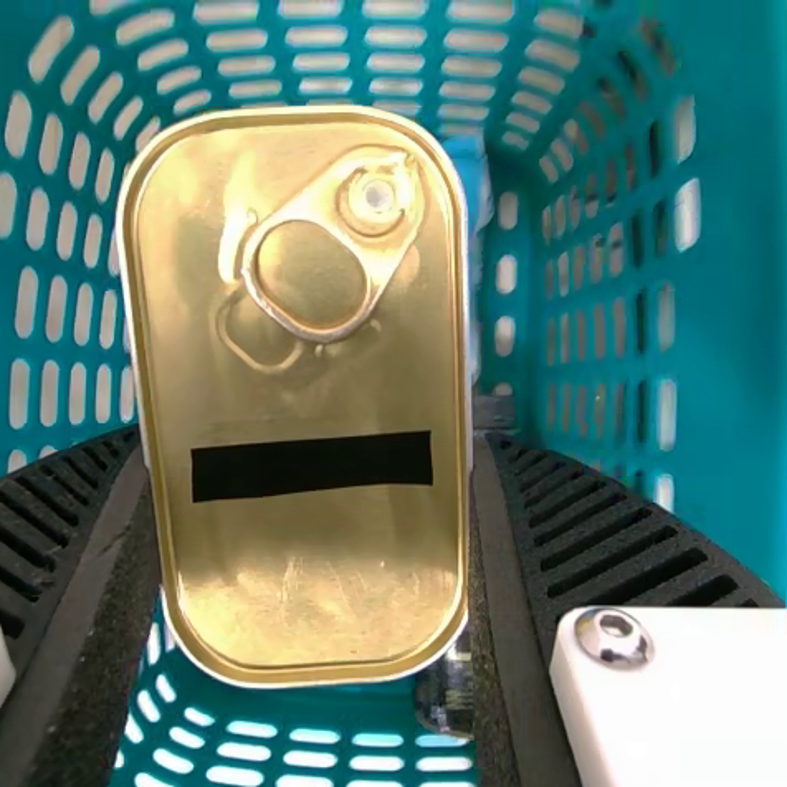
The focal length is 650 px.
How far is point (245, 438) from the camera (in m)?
0.112
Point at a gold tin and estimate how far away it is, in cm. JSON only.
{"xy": [293, 235], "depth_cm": 10.8}
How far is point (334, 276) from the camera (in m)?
0.109
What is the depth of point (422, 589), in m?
0.116
